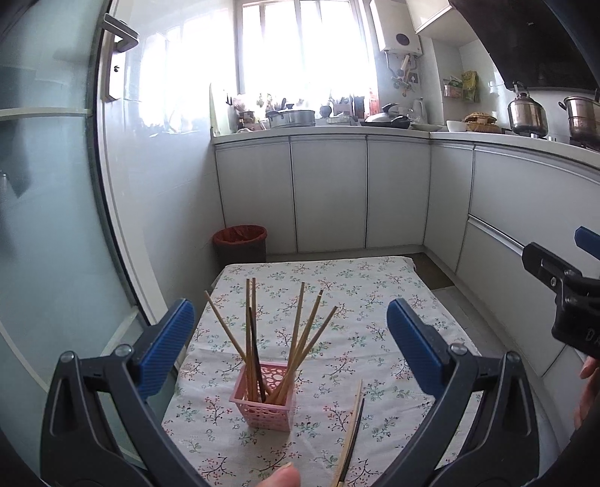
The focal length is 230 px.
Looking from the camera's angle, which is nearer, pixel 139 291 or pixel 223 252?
pixel 139 291

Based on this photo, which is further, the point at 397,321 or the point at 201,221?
the point at 201,221

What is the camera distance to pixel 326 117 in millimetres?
1543

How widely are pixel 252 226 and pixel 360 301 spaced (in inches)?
31.09

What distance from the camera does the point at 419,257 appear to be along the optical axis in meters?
1.28

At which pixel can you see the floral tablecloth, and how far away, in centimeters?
[375,322], 46.8 centimeters

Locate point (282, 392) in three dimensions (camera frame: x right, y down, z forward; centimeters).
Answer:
(-1.0, 20.6, 25.4)

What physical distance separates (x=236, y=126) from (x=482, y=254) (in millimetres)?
1630

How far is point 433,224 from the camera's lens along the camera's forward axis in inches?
45.18

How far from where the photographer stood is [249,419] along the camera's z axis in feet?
0.82

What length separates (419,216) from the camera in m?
1.22

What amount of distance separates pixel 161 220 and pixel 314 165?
0.78m

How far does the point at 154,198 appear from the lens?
1.984 ft

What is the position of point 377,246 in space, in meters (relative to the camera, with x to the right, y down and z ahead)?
(0.513, 0.060, 1.294)

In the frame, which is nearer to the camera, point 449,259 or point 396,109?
point 449,259

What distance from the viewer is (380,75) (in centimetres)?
135.5

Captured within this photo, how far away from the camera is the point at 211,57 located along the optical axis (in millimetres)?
958

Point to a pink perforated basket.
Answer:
(265, 399)

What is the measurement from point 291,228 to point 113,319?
40.83 inches

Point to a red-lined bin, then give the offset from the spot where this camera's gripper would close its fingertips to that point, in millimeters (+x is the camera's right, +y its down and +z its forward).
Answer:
(241,244), offset (-209, -1, 849)
